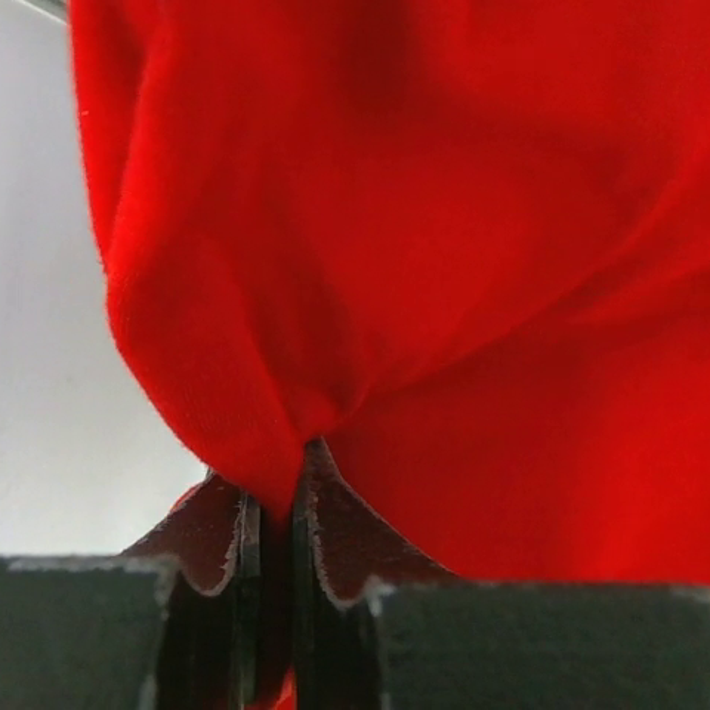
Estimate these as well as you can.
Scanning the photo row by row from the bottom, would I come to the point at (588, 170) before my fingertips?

no

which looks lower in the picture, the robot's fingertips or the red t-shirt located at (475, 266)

the robot's fingertips

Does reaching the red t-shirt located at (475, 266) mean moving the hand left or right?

right

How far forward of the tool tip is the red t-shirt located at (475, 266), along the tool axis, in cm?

2.1 cm

